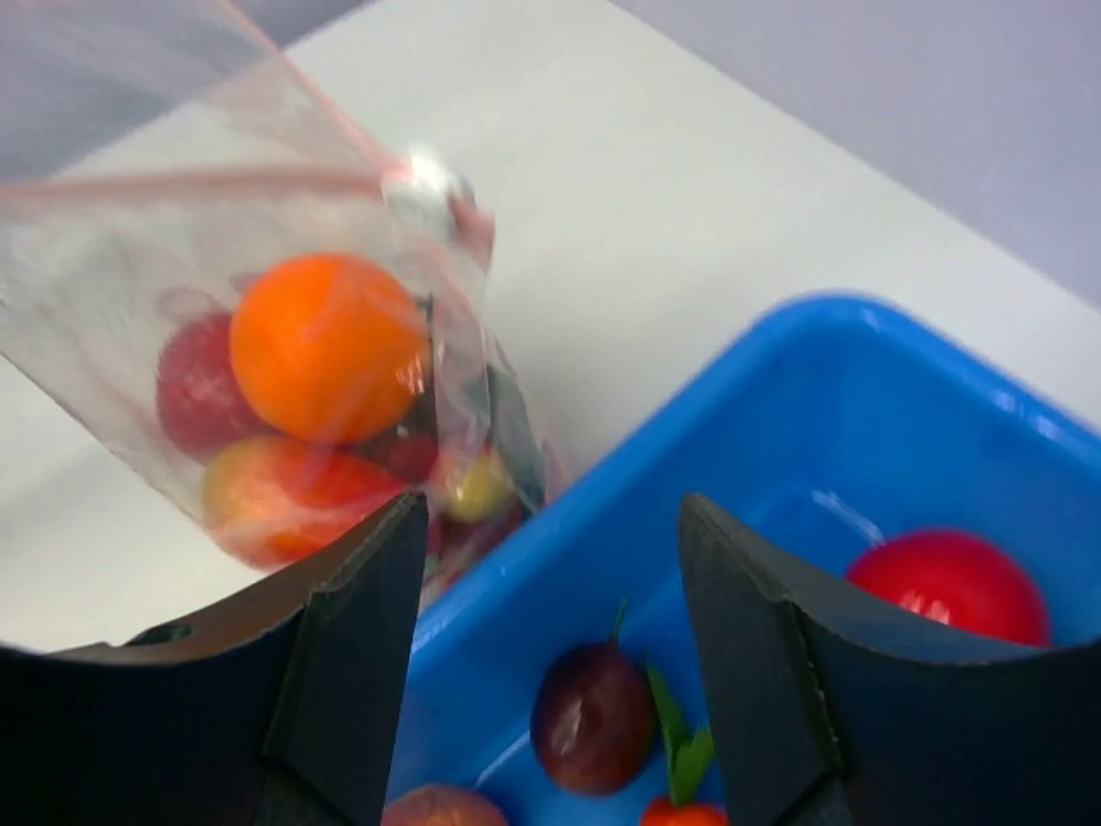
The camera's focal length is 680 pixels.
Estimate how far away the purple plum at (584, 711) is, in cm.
30.2
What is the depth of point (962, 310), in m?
0.413
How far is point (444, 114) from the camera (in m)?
0.592
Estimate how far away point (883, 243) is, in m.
0.447
